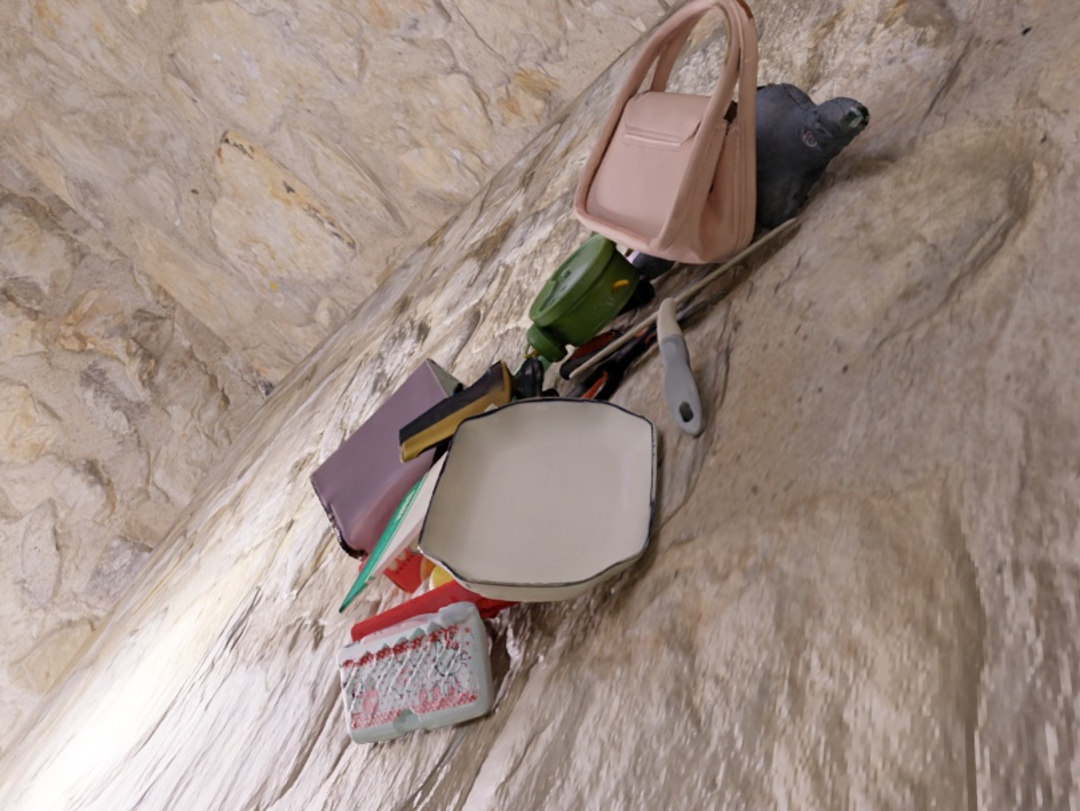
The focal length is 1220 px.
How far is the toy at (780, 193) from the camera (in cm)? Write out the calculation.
Opposite edges: (800, 88), (649, 280)
Actual size ~ 22.5 cm
Apparent size = sqrt((800 - 649)**2 + (280 - 88)**2) = 244 px
Distance = focal length * actual size / apparent size = 1220 * 22.5 / 244 = 112.5 cm
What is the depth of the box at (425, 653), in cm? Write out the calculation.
Opposite edges: (339, 662), (492, 662)
Actual size ~ 11.7 cm
Apparent size = 492 - 339 = 153 px
Distance = focal length * actual size / apparent size = 1220 * 11.7 / 153 = 93.3 cm
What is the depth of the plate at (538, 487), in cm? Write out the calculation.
Opposite edges: (426, 509), (656, 508)
Actual size ~ 16.9 cm
Apparent size = sqrt((656 - 426)**2 + (509 - 508)**2) = 230 px
Distance = focal length * actual size / apparent size = 1220 * 16.9 / 230 = 89.6 cm
